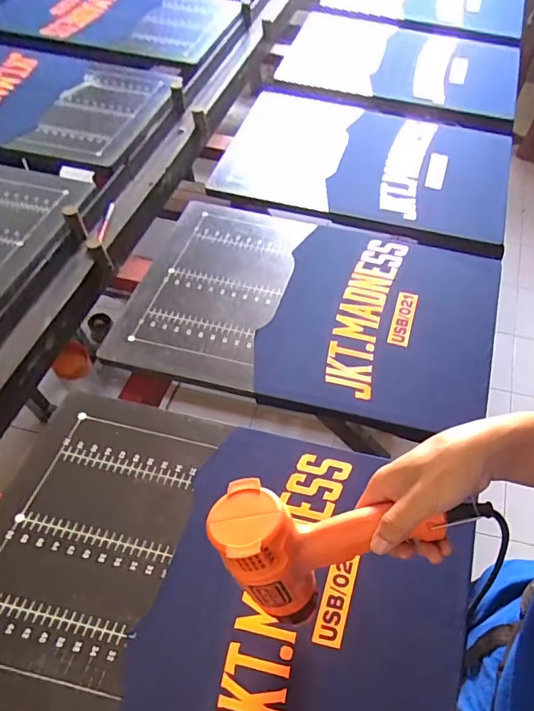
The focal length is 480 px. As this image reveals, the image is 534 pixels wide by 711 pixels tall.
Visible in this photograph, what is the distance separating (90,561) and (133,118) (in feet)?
3.380

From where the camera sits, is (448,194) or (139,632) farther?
(448,194)

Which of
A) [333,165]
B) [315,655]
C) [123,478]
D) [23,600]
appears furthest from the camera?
[333,165]

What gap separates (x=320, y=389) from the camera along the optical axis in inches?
28.67

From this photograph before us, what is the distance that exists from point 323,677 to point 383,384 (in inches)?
16.91

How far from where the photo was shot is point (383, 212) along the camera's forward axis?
103.3 centimetres

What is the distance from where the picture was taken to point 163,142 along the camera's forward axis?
1213 mm

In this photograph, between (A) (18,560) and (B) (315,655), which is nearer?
(B) (315,655)

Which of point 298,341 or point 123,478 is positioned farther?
point 298,341

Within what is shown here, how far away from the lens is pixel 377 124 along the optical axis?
48.20 inches

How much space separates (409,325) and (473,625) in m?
0.496

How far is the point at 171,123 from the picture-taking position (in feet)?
4.106

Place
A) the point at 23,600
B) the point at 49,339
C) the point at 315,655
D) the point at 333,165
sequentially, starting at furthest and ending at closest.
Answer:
the point at 333,165 > the point at 49,339 > the point at 23,600 > the point at 315,655

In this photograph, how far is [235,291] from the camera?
0.885 meters

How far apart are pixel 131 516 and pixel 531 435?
0.487 metres

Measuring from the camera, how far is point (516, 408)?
5.649 feet

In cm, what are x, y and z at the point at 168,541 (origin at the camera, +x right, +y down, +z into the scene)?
(-11.9, 23.9, 57.8)

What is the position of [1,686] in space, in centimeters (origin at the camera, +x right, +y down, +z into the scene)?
(-27.9, 35.4, 48.0)

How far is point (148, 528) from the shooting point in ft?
1.953

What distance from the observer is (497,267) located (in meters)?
0.895

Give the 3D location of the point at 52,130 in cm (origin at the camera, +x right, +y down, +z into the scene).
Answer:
(-44.0, -44.5, 126.8)

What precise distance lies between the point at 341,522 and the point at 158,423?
1.316 feet

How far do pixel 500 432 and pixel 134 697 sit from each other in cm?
45.9
